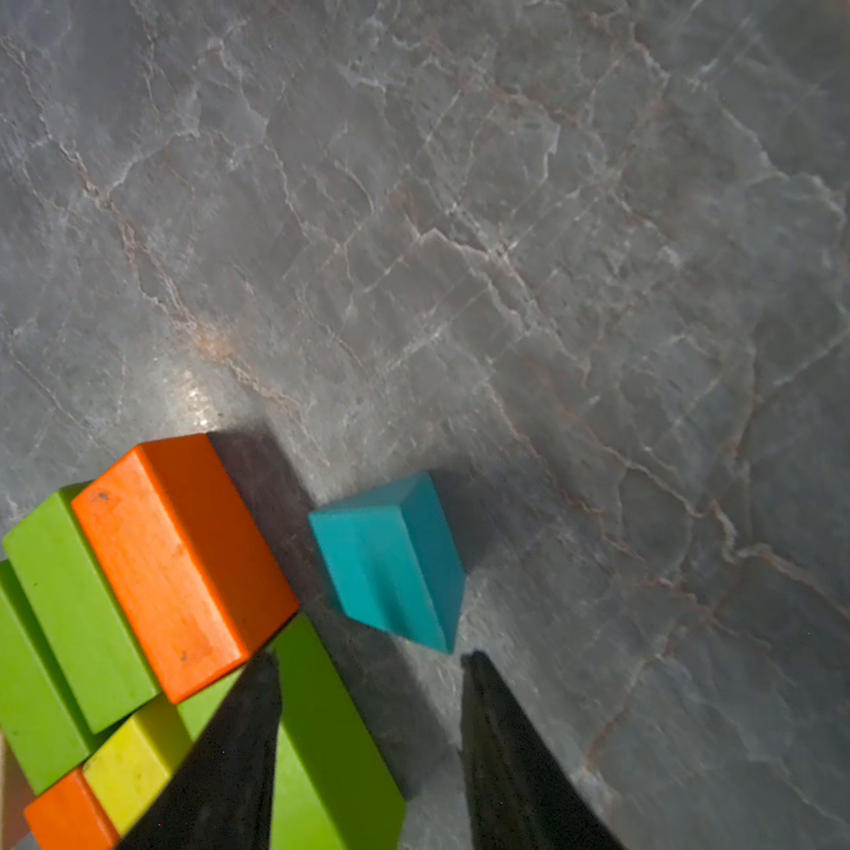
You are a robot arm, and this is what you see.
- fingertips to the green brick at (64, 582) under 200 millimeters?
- yes
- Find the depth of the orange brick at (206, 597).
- approx. 120 millimeters
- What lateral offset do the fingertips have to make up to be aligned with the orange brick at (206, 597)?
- 40 millimeters to the left
